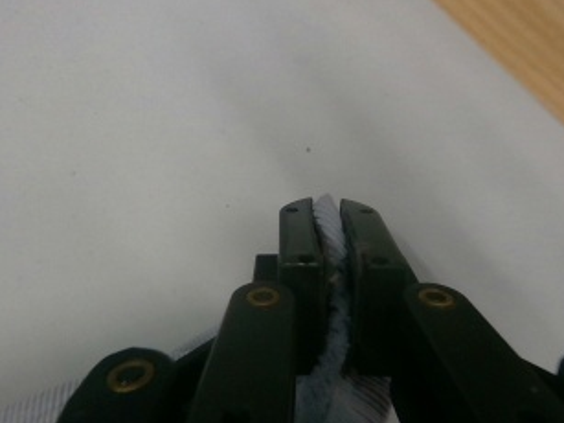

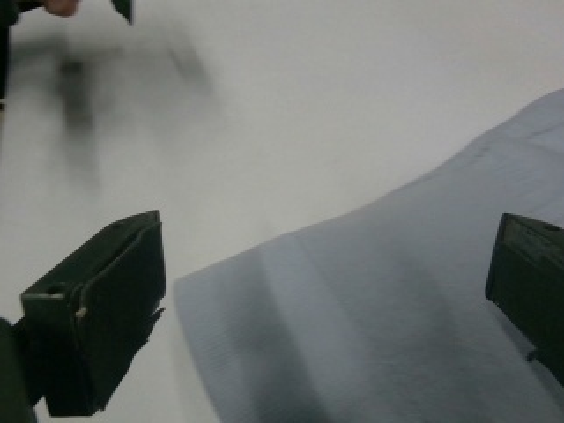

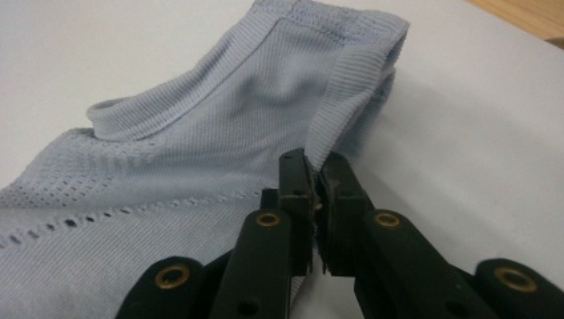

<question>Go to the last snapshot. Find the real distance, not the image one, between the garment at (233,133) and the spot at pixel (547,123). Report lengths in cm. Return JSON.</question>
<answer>{"answer_cm": 13.6}</answer>
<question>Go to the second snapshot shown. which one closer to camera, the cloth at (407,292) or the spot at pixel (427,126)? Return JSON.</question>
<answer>{"answer": "cloth at (407,292)"}</answer>
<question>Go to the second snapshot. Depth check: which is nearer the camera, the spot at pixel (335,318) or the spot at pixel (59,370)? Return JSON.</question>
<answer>{"answer": "spot at pixel (59,370)"}</answer>
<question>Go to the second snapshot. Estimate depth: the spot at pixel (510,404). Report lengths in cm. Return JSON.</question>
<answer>{"answer_cm": 13.8}</answer>
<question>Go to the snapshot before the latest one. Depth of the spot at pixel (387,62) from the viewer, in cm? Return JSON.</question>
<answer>{"answer_cm": 29.4}</answer>
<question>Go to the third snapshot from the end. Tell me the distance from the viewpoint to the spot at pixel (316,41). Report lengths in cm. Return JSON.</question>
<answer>{"answer_cm": 15.5}</answer>
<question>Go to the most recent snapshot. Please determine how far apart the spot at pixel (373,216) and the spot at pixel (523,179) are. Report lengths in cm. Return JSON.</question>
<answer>{"answer_cm": 9.0}</answer>
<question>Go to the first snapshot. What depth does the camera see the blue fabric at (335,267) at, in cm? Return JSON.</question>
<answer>{"answer_cm": 8.8}</answer>
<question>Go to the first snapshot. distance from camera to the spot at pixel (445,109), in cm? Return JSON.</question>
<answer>{"answer_cm": 14.8}</answer>
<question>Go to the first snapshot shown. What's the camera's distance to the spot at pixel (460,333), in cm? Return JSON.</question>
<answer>{"answer_cm": 6.2}</answer>
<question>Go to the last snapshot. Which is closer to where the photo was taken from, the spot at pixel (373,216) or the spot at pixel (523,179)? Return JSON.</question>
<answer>{"answer": "spot at pixel (373,216)"}</answer>
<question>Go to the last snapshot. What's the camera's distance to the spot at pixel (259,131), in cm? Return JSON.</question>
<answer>{"answer_cm": 10.7}</answer>
